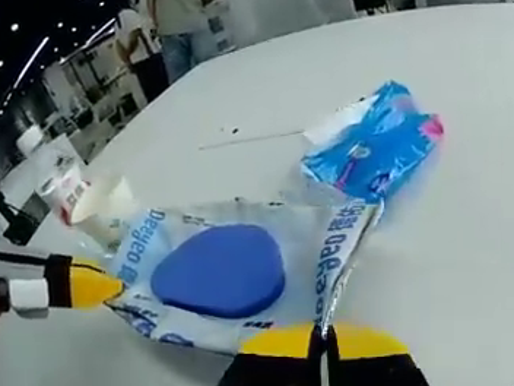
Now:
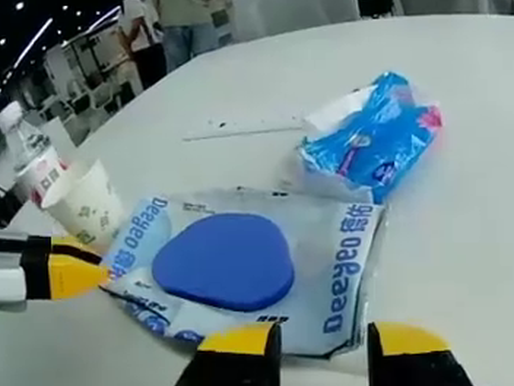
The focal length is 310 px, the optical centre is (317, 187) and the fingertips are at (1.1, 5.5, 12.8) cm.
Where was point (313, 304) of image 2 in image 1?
[300, 309]
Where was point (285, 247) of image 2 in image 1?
[278, 256]
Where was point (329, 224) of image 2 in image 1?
[319, 233]
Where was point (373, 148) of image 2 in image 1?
[371, 159]
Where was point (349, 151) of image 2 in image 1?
[348, 163]
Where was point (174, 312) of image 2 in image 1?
[162, 318]
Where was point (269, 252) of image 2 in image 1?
[261, 261]
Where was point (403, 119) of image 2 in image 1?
[404, 128]
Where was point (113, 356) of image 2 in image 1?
[115, 361]
